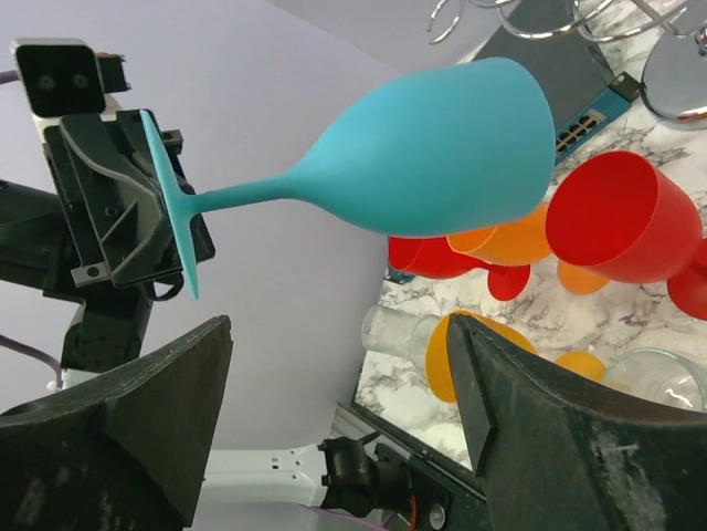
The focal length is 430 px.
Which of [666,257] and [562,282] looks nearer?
[666,257]

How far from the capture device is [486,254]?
0.404 meters

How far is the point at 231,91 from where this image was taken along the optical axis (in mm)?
828

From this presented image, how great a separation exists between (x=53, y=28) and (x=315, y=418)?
0.837m

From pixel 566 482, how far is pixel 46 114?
324 millimetres

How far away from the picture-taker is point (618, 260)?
0.903 feet

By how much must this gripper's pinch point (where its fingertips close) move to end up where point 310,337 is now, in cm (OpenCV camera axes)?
(-8.8, 12.1, 73.4)

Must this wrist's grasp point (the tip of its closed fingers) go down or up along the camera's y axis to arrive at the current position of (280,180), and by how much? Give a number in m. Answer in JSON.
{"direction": "up", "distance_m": 0.057}

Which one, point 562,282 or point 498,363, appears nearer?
point 498,363

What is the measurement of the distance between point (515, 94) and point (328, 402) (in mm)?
802

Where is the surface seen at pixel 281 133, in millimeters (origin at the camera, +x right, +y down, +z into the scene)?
(-152, -271, 867)

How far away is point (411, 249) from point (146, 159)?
363 mm

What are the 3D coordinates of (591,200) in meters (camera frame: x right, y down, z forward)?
(0.172, -0.050, 0.316)

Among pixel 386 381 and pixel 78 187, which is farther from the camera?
pixel 386 381

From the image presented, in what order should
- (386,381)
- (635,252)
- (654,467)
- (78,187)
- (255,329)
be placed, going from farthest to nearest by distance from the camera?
(255,329) → (386,381) → (635,252) → (78,187) → (654,467)

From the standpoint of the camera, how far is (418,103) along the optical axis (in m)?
0.180

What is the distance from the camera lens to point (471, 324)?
128 millimetres

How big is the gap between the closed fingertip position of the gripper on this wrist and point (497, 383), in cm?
6.3

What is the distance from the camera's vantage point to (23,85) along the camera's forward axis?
0.814 ft

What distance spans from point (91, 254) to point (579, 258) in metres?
0.320

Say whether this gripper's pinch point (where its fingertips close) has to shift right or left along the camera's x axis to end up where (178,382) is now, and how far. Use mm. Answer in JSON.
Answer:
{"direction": "left", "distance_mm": 38}

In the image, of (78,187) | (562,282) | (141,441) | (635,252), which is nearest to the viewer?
(141,441)

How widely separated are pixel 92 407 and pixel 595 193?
0.335 metres

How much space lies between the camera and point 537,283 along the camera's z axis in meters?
0.536

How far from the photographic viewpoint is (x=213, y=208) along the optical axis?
177 millimetres

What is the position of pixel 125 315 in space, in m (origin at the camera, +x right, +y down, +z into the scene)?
(-0.185, 0.038, 0.343)

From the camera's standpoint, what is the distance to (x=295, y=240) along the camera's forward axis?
873mm
